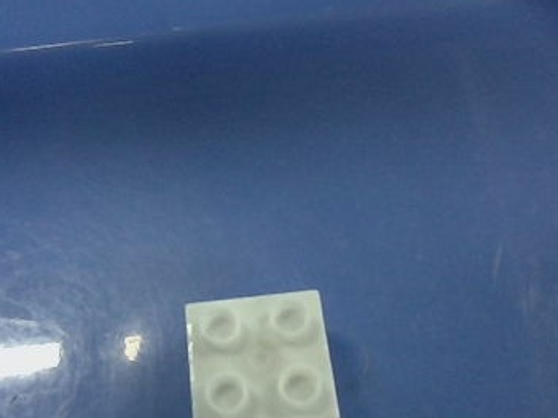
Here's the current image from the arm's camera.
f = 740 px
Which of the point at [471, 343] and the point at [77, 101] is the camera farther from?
The point at [77, 101].

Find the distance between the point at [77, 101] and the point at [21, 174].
3.0cm.

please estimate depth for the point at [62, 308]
19.3cm.

